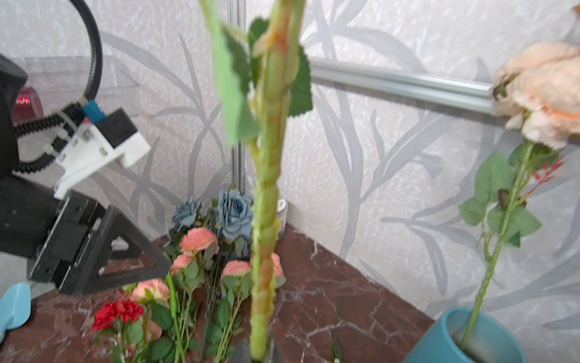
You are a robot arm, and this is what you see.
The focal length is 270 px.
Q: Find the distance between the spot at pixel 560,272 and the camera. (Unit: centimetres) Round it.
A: 45 cm
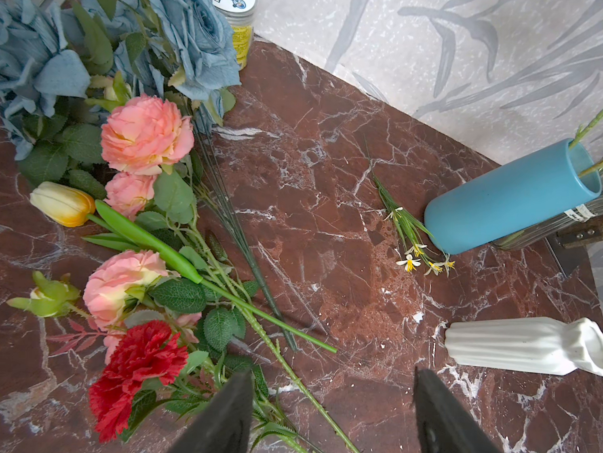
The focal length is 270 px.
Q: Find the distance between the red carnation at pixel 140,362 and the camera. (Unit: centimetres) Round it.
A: 20 cm
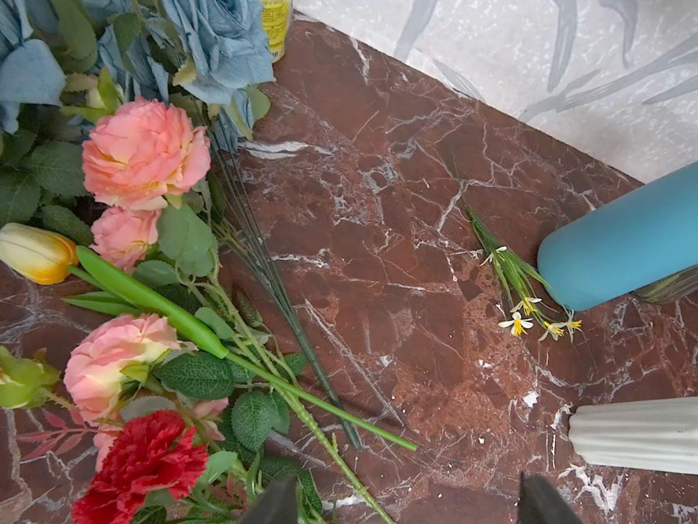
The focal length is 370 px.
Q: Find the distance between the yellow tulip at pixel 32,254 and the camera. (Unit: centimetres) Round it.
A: 29 cm
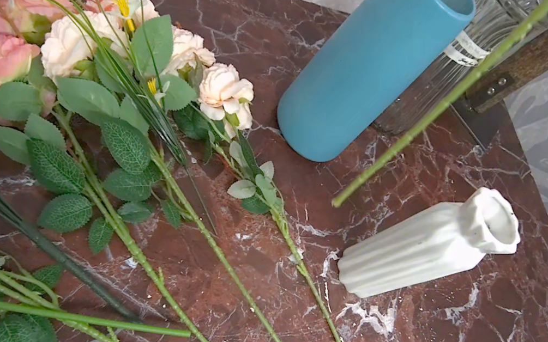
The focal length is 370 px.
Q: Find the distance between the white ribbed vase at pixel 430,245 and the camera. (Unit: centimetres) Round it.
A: 31 cm
